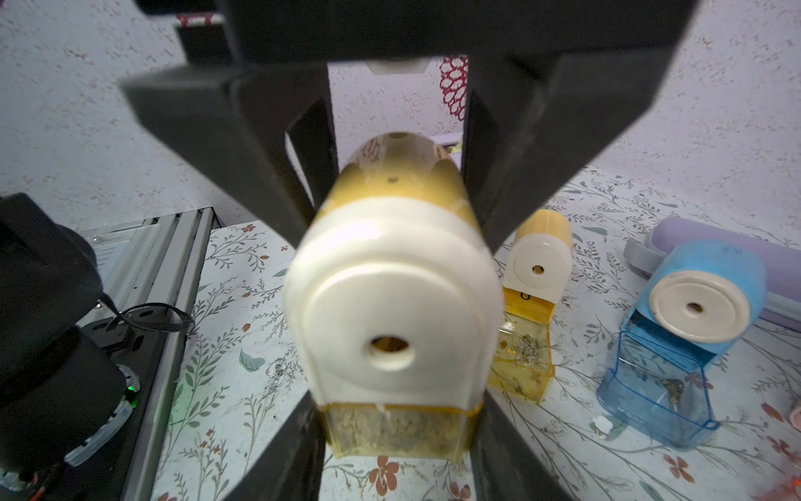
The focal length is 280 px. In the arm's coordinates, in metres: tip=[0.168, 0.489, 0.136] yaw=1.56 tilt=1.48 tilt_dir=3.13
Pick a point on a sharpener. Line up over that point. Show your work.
Sharpener: at (392, 303)
Spot straight below the gripper: (398, 405)
Error right in the picture ≈ 0.001 m
Error up in the picture ≈ -0.017 m (measured in the arm's xy plane; from this camera angle, the point appears above the landing spot)
Picture right, in the arm's axes = (cos(yaw), sin(yaw)) = (cos(1.56), sin(1.56)) = (0.011, 1.000)
Picture up, in the arm's axes = (-sin(yaw), cos(yaw)) = (-1.000, 0.011)
Move = error right × picture right + error up × picture up = 0.001 × (0.011, 1.000) + (-0.017) × (-1.000, 0.011) = (0.017, 0.001) m
New position = tip + move = (0.168, 0.489) + (0.017, 0.001) = (0.185, 0.490) m
Distance to move = √(0.017² + 0.001²) = 0.017 m
Lined up before the move (within 0.02 m)? 0.017 < 0.02, so yes
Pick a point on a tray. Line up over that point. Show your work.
Tray: at (368, 427)
Spot straight below the gripper: (398, 405)
Error right in the picture ≈ -0.009 m
Error up in the picture ≈ -0.013 m
Picture right, in the arm's axes = (cos(yaw), sin(yaw)) = (cos(1.56), sin(1.56)) = (0.011, 1.000)
Picture up, in the arm's axes = (-sin(yaw), cos(yaw)) = (-1.000, 0.011)
Move = error right × picture right + error up × picture up = -0.009 × (0.011, 1.000) + (-0.013) × (-1.000, 0.011) = (0.013, -0.009) m
New position = tip + move = (0.168, 0.489) + (0.013, -0.009) = (0.181, 0.480) m
Distance to move = √(0.013² + (-0.009)²) = 0.016 m
Lined up before the move (within 0.02 m)? 0.016 < 0.02, so yes
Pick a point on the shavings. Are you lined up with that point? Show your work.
Shavings: at (674, 388)
Spot straight below the gripper: (398, 405)
Error right in the picture ≈ 0.204 m
Error up in the picture ≈ 0.073 m
Picture right, in the arm's axes = (cos(yaw), sin(yaw)) = (cos(1.56), sin(1.56)) = (0.011, 1.000)
Picture up, in the arm's axes = (-sin(yaw), cos(yaw)) = (-1.000, 0.011)
Move = error right × picture right + error up × picture up = 0.204 × (0.011, 1.000) + 0.073 × (-1.000, 0.011) = (-0.071, 0.205) m
New position = tip + move = (0.168, 0.489) + (-0.071, 0.205) = (0.097, 0.694) m
Distance to move = √((-0.071)² + 0.205²) = 0.217 m
Lined up (within 0.02 m)? 0.217 ≥ 0.02, so no
